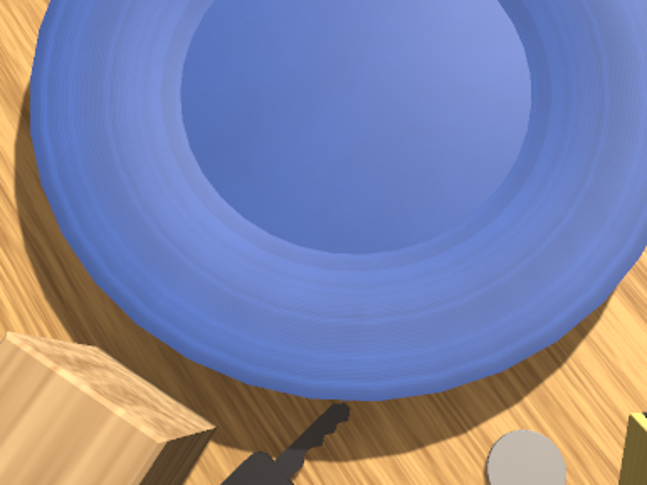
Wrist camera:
Prompt: What depth would a depth sensor at the camera report for the coin at (526, 470)? Roughly is fine.
Response: around 18 cm

Prompt: Compute the depth difference, the plate at (358, 103) minus the block at (74, 480). Roughly is fine.
Response: around 8 cm

Prompt: Guess how far point (553, 79) is from the lens. Roughly is fine.
Response: around 20 cm

Prompt: What's the camera depth reading for the key at (273, 477)? Roughly is fine.
Response: around 18 cm

